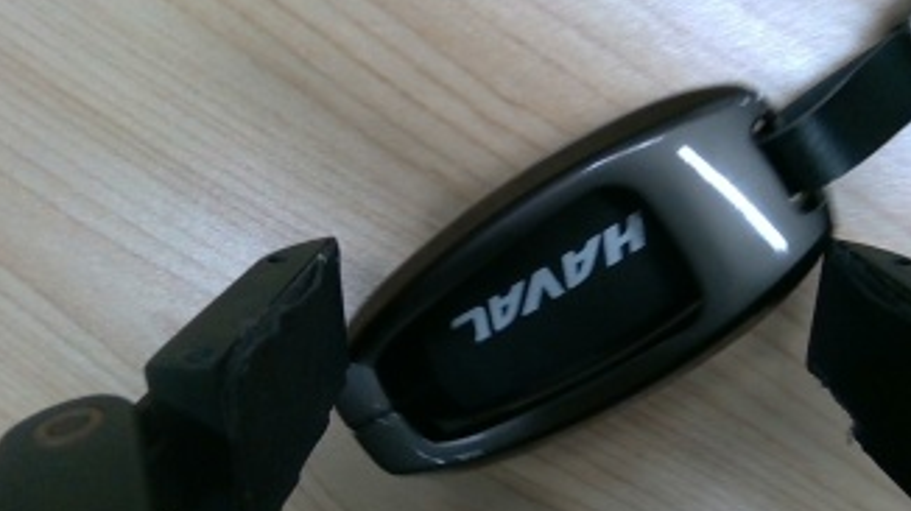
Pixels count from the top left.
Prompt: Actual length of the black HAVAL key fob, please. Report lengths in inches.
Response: 3.3 inches

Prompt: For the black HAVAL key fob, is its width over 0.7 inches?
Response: Yes

